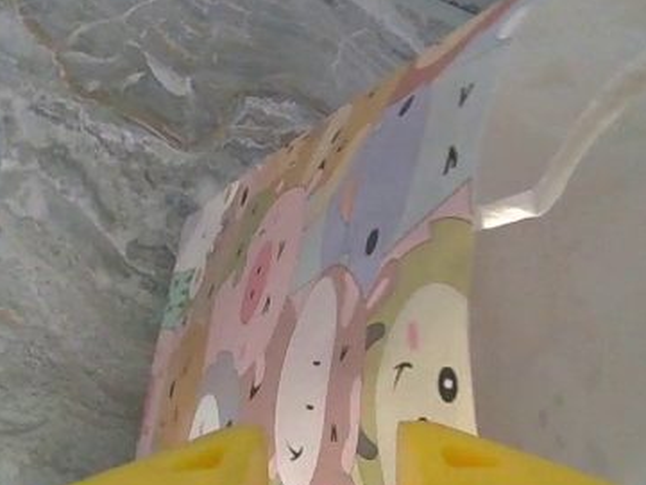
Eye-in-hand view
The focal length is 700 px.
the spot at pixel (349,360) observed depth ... 15.4 centimeters
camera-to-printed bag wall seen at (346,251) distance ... 17.3 centimeters
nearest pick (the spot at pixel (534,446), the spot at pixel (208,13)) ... the spot at pixel (534,446)
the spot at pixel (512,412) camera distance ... 30.2 centimeters
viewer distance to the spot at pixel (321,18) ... 44.5 centimeters
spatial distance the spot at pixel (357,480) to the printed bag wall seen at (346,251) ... 5.5 centimeters
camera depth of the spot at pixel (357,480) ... 14.2 centimeters
